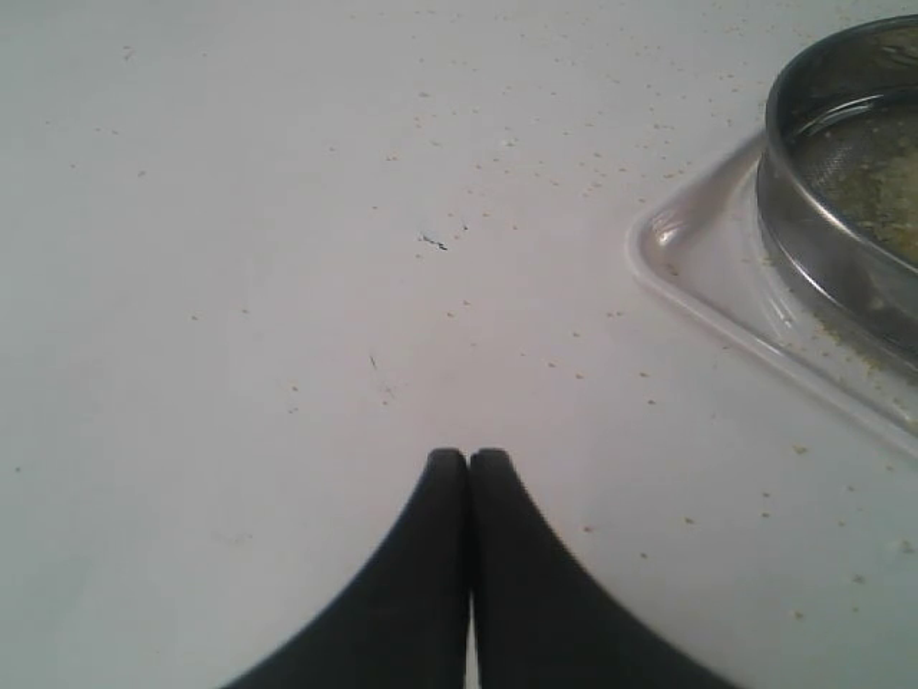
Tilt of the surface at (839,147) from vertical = 86°
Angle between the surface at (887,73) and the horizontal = 85°
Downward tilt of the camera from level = 51°
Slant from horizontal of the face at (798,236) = 82°
